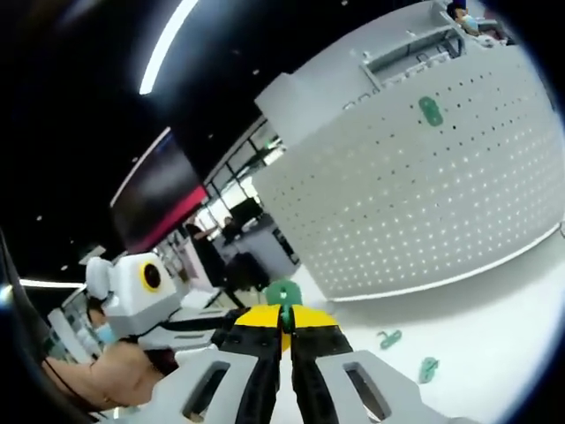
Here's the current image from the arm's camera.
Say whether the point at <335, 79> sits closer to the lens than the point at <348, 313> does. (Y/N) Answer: N
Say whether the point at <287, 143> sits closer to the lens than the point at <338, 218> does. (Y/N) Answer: N
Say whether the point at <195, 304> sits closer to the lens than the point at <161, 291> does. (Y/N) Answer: N
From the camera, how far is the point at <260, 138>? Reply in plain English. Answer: The range from the camera to the point at <260, 138> is 146.5 inches.
